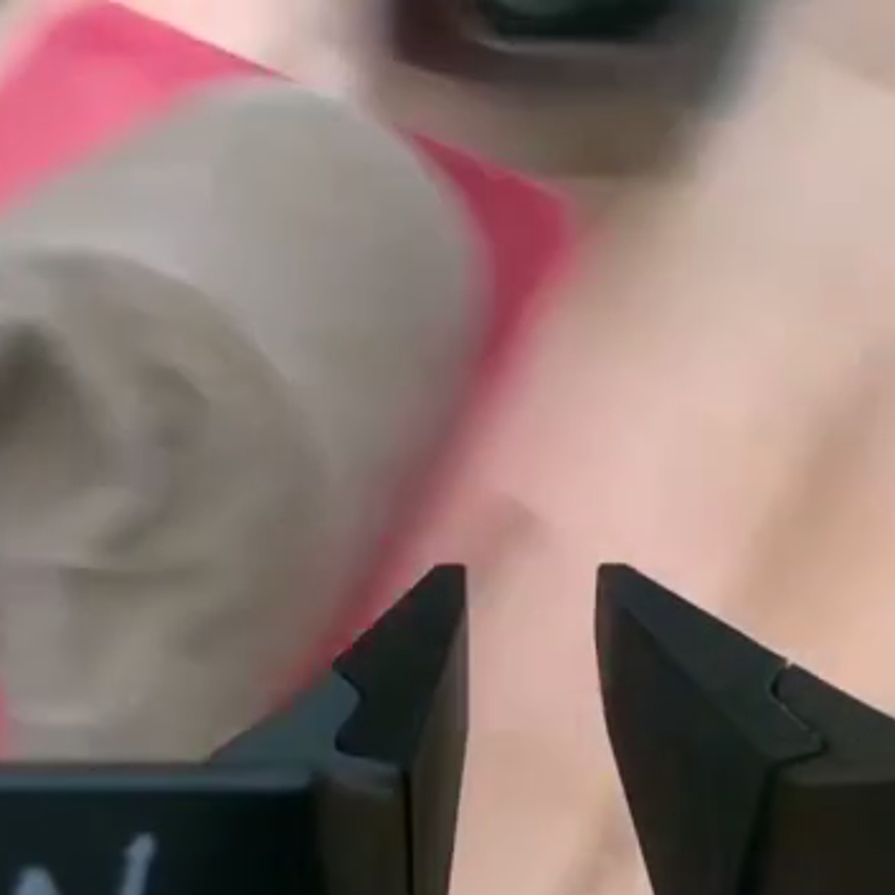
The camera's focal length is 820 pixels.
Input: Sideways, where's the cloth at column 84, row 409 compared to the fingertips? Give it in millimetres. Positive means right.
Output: -103
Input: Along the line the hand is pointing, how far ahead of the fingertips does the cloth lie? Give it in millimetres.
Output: 98
